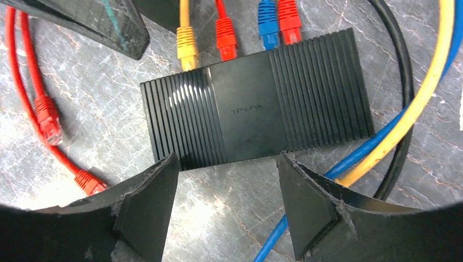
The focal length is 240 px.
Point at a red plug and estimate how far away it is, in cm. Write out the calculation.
Position in the image: (288, 15)
Edges: (279, 23), (300, 20)
Span in pixels = sqrt((300 - 279)^2 + (23 - 20)^2) = 21 px
True span: about 1.3 cm
Depth = focal length * true span / span in pixels = 240 * 1.3 / 21 = 14.9 cm
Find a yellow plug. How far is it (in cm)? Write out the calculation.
Position in the image: (187, 49)
Edges: (186, 26), (188, 70)
Span in pixels = sqrt((188 - 186)^2 + (70 - 26)^2) = 44 px
True span: about 3.0 cm
Depth = focal length * true span / span in pixels = 240 * 3.0 / 44 = 16.4 cm
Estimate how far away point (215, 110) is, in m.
0.15
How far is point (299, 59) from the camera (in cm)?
14.2
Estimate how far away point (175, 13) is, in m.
0.17
